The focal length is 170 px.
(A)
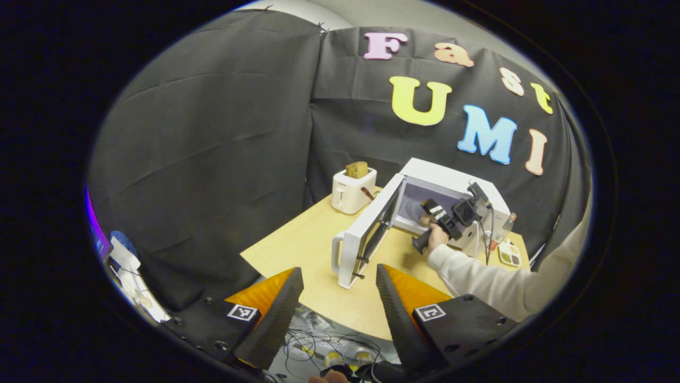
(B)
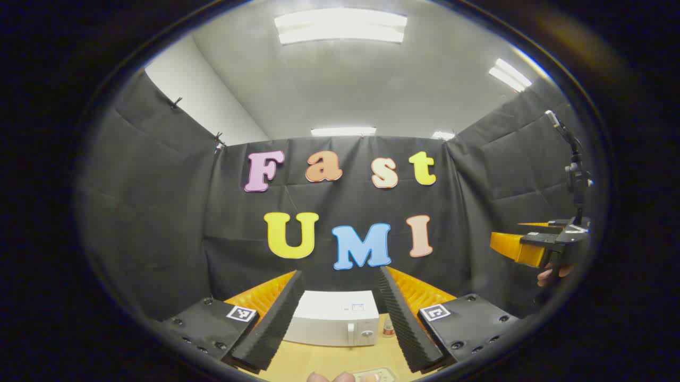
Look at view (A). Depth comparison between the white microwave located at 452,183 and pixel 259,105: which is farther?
pixel 259,105
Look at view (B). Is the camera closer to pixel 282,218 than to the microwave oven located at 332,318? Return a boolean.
False
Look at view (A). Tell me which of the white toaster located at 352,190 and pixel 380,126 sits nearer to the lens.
white toaster located at 352,190
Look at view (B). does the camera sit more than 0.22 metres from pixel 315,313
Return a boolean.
True
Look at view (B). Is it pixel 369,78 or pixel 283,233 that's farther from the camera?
pixel 369,78
